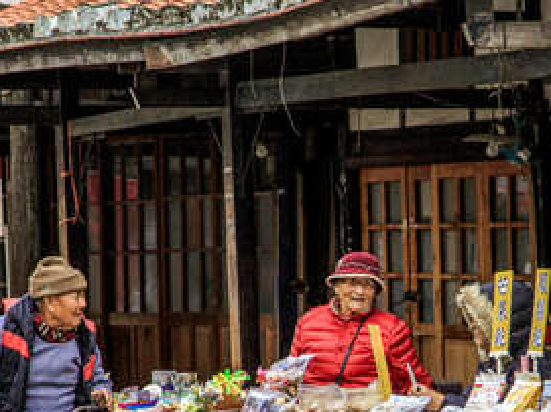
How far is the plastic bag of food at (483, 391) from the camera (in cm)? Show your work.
Opposite edges: (469, 391), (505, 391)
Actual size ~ 16.4 cm
Size in pixels = 505 - 469 = 36 px
Focal length ~ 3550 px
Depth = focal length * actual size / size in pixels = 3550 * 16.4 / 36 = 1617.2 cm
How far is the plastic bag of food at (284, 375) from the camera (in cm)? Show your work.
Opposite edges: (259, 386), (311, 355)
Actual size ~ 29.9 cm
Size in pixels = sqrt((311 - 259)**2 + (386 - 355)**2) = 61 px
Depth = focal length * actual size / size in pixels = 3550 * 29.9 / 61 = 1740.1 cm
